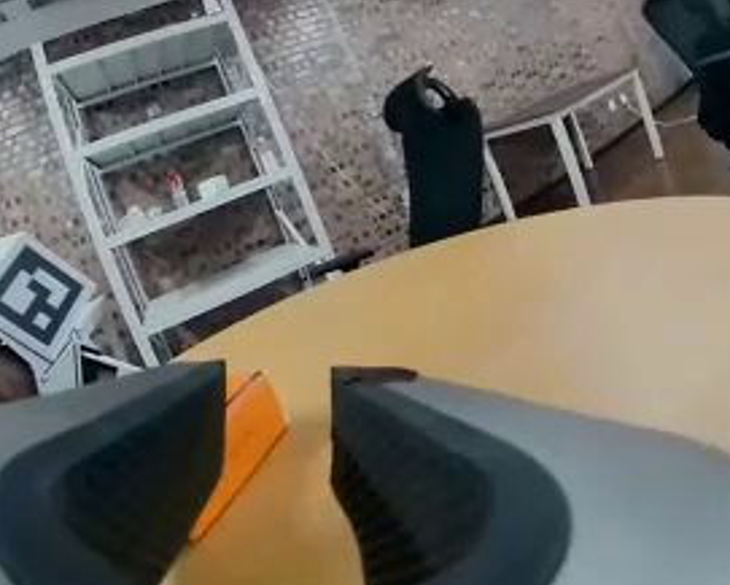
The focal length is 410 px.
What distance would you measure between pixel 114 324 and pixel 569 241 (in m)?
2.213

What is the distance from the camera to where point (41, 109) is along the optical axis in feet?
5.827

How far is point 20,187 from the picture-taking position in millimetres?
1816

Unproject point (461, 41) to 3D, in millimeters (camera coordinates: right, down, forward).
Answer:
(850, -1897, 2827)

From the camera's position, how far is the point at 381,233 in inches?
107.31

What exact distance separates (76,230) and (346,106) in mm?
1906

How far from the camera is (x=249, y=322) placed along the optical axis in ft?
2.737

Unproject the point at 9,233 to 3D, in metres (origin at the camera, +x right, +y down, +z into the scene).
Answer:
(-2.064, -0.219, 1.835)

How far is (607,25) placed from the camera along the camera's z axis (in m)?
3.577

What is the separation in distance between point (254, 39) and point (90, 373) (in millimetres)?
2611

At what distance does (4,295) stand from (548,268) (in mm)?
587

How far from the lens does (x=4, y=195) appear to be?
1.781 metres

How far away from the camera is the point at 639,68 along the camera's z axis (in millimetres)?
3832

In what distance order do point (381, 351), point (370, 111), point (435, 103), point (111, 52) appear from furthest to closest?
point (370, 111) > point (111, 52) > point (435, 103) > point (381, 351)

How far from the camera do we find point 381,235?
107.46 inches

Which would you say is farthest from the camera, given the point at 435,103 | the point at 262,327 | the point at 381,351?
the point at 435,103

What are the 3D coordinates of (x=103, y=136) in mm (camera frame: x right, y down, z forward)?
(-1521, -852, 1933)

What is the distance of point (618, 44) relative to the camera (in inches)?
144.15

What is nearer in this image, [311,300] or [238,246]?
[311,300]

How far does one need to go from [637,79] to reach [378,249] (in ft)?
7.729

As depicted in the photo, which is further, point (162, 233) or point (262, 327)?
point (162, 233)

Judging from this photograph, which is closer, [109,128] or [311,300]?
[311,300]

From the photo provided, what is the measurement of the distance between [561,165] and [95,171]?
3601 millimetres
